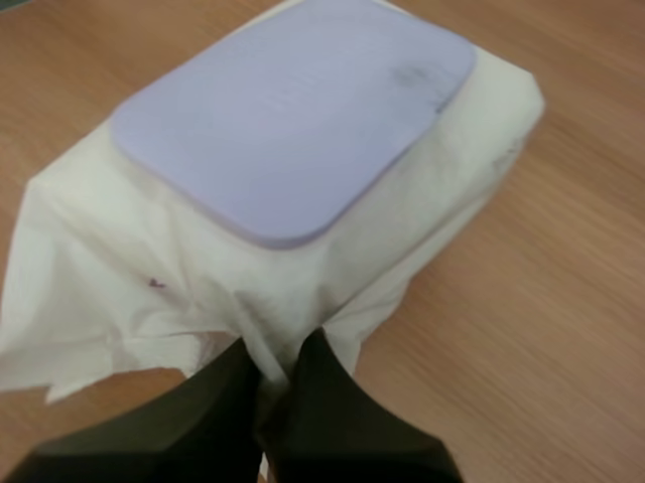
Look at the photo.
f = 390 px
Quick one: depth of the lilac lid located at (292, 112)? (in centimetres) roughly 11.3 cm
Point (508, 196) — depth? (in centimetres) roughly 21.6 cm
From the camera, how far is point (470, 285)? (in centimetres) roughly 18.6 cm
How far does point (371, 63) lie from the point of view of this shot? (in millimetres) roughly 129 mm
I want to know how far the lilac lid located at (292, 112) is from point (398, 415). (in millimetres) roughly 119 mm
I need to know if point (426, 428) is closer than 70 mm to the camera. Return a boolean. false
